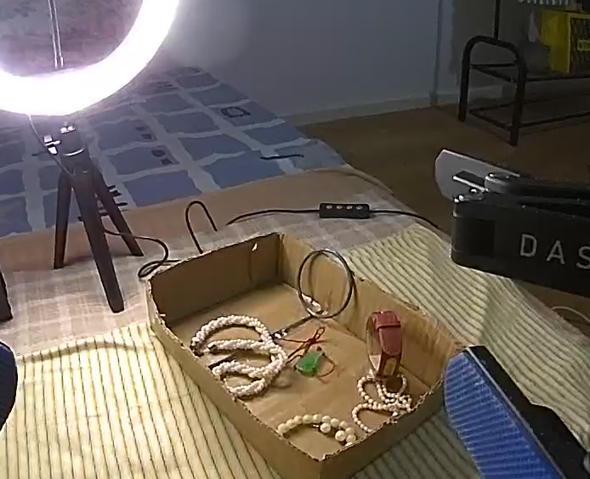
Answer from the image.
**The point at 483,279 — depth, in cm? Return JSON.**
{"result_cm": 58.2}

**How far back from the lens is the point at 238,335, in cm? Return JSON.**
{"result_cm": 50.5}

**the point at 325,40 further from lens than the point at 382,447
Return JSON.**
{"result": true}

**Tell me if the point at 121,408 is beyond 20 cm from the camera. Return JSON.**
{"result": true}

